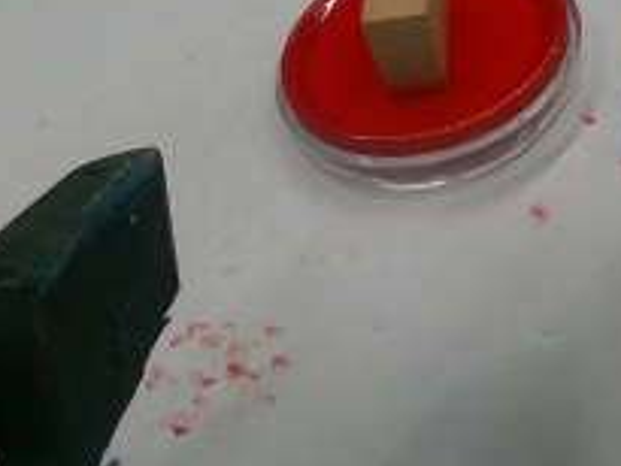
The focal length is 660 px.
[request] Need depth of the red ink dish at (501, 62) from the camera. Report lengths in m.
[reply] Looks like 0.155 metres.
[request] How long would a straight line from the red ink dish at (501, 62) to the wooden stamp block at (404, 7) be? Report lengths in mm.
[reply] They're about 31 millimetres apart.
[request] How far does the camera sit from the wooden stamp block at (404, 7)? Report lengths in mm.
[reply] The depth is 140 millimetres.
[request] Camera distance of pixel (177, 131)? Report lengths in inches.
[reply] 8.0 inches, roughly.
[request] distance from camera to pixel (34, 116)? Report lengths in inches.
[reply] Estimated at 9.2 inches.
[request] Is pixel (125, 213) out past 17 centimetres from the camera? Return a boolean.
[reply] false
